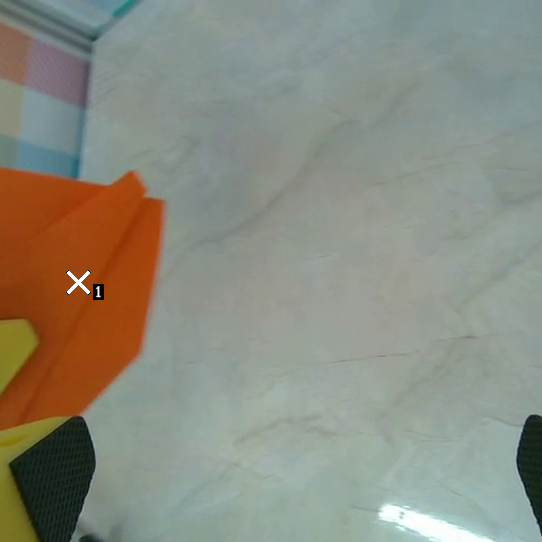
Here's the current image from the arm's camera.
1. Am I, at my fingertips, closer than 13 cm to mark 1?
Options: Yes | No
No
